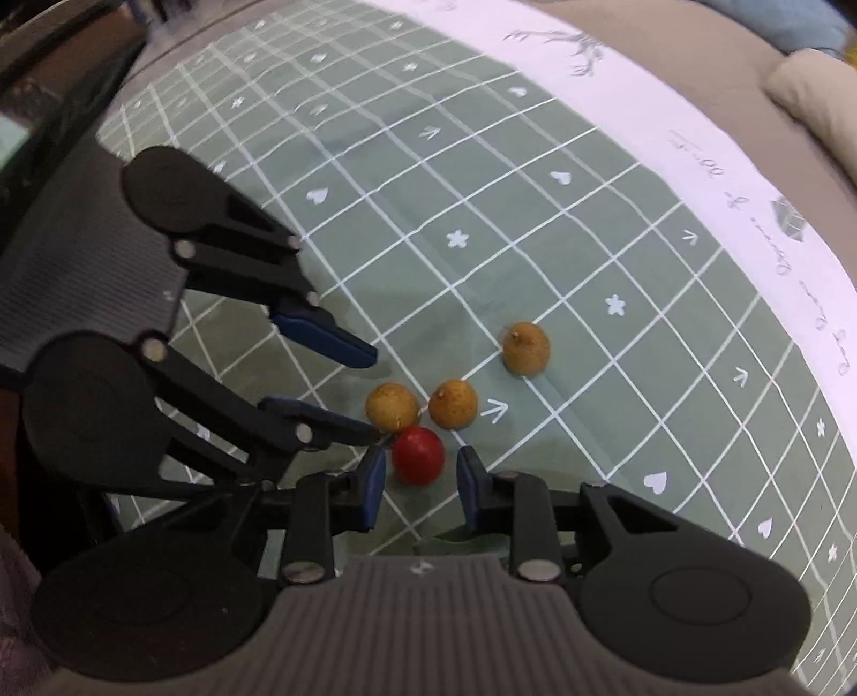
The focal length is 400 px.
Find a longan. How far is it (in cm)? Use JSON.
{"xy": [390, 406], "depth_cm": 20.0}
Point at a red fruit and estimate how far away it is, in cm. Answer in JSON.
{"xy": [418, 455], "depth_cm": 19.4}
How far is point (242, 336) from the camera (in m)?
0.241
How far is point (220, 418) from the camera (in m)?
0.118
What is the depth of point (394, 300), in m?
0.239
